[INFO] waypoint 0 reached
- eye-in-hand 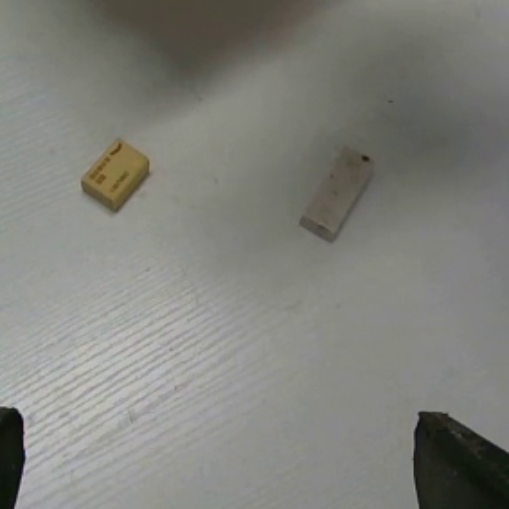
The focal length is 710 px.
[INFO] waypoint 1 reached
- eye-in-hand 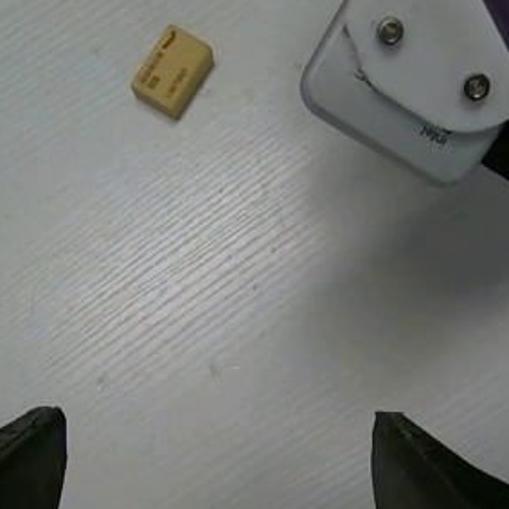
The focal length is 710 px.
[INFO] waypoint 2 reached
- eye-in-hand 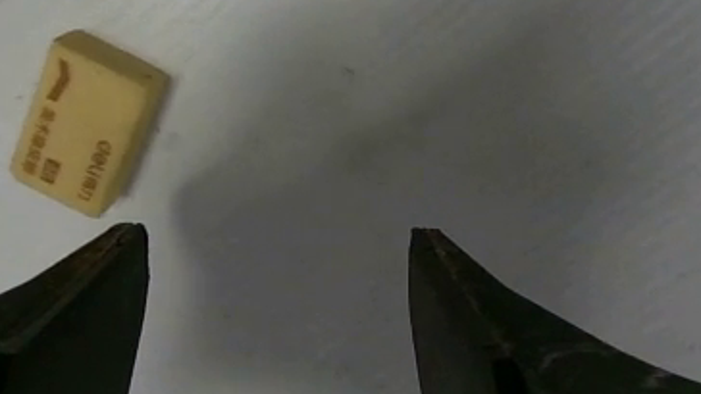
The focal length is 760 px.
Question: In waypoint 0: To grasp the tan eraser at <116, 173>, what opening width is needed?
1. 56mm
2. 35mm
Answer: 2. 35mm

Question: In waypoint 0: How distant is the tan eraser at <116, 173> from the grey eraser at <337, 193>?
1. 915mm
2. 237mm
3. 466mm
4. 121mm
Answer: 4. 121mm

